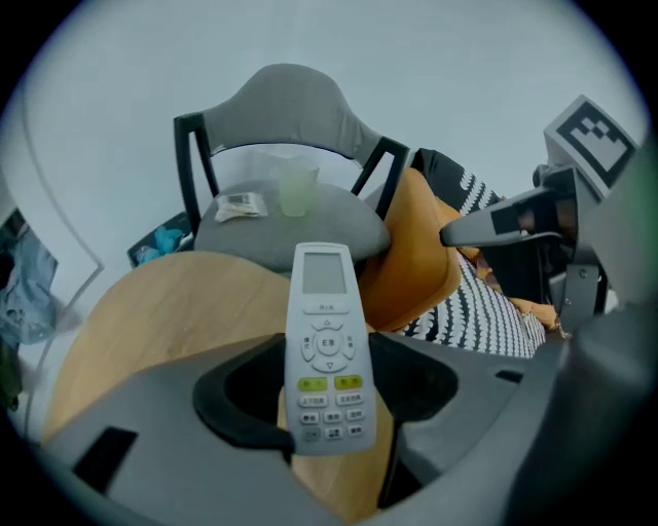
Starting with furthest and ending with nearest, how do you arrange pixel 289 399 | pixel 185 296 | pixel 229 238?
1. pixel 229 238
2. pixel 185 296
3. pixel 289 399

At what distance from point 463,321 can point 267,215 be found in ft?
1.781

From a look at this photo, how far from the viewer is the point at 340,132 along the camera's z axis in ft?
1.442

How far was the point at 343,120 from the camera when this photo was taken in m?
0.415

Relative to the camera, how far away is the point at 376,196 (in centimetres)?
80.7

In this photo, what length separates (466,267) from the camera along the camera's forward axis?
1.586 ft

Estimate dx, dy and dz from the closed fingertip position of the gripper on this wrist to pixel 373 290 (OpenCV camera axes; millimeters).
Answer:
(89, 13, 214)

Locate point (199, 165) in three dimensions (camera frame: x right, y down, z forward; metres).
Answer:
(-0.564, -0.411, 0.504)

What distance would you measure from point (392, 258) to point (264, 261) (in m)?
0.242

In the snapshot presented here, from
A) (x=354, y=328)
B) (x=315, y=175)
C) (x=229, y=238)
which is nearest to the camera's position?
(x=354, y=328)

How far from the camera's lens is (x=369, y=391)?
2.90 inches

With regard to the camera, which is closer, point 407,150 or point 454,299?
point 407,150

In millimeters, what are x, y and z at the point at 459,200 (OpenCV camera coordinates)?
(592, -267, 560)

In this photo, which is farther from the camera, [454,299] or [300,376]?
[454,299]

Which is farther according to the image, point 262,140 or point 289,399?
point 262,140

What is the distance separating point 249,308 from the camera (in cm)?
17.3

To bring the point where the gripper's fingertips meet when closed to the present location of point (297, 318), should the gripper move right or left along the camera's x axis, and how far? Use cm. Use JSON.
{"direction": "left", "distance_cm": 2.8}

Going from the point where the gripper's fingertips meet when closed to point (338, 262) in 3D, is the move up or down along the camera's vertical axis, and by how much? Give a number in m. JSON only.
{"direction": "up", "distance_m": 0.051}

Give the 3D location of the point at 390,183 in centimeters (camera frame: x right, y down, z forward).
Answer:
(16.9, -20.9, 38.6)

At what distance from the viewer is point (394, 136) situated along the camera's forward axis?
0.573 metres

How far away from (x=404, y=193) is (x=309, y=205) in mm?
272

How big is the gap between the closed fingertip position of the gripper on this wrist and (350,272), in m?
0.044

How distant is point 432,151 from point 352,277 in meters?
0.775

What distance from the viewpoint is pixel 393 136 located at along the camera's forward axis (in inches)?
22.66

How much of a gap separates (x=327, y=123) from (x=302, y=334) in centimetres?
60.9

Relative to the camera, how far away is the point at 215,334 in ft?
0.469

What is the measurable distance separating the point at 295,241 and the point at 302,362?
212mm
